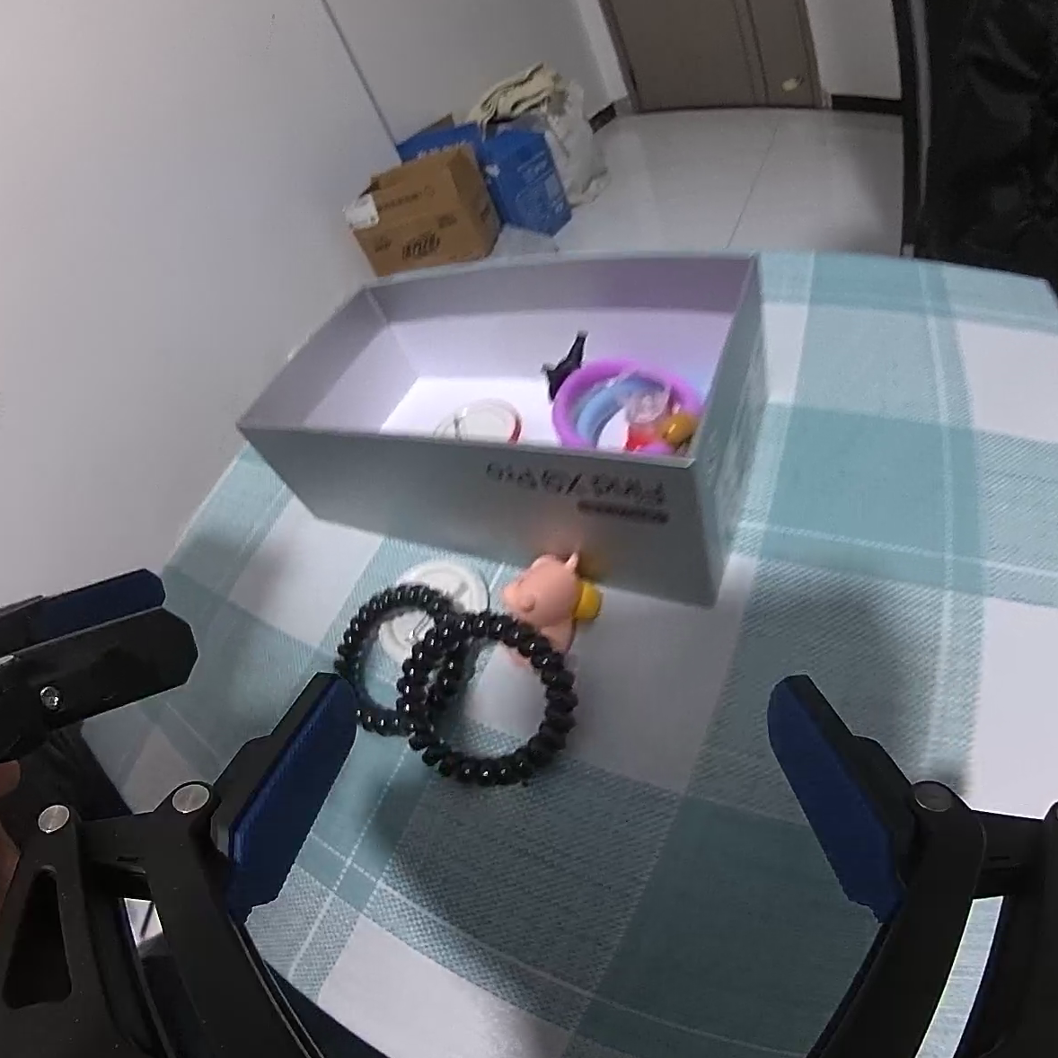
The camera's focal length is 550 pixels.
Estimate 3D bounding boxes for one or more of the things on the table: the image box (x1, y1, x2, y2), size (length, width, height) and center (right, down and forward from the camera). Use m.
1. pink pig figurine: [502, 554, 602, 653], [0.023, 0.018, 0.020], [0.008, 0.022, 0.164] m

